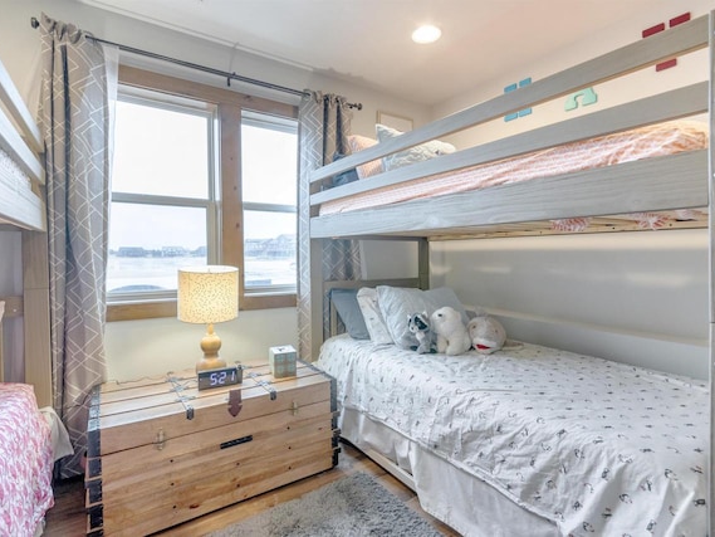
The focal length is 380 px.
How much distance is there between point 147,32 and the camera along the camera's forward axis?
79.2 inches

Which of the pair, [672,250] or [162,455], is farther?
[672,250]

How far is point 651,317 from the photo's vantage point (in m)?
1.93

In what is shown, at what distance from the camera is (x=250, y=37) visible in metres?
2.14

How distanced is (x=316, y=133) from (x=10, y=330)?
1.90m

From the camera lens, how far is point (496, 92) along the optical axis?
2.68 m

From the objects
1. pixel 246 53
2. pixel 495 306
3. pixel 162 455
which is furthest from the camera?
pixel 495 306

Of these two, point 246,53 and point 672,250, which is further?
point 246,53

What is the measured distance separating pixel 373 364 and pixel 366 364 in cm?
6

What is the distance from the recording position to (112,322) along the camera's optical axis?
1.96m

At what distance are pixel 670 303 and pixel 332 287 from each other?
1.83 m

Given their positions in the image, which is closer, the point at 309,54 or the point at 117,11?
the point at 117,11

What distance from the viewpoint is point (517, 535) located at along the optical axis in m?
1.23

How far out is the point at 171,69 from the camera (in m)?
2.08

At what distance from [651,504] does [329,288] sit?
1893mm

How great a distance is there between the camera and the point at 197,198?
226 centimetres

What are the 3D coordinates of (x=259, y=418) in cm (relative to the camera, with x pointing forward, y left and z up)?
(167, 44, -67)

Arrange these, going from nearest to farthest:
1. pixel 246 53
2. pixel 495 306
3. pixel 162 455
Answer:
pixel 162 455, pixel 246 53, pixel 495 306

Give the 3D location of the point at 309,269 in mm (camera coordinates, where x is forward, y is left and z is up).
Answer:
(2385, 305, -8)

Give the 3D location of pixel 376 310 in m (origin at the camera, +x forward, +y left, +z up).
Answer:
(2.29, -0.11, -0.25)

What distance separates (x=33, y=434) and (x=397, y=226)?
5.31ft

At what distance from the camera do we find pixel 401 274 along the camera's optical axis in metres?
3.01

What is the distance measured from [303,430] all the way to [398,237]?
1503 millimetres
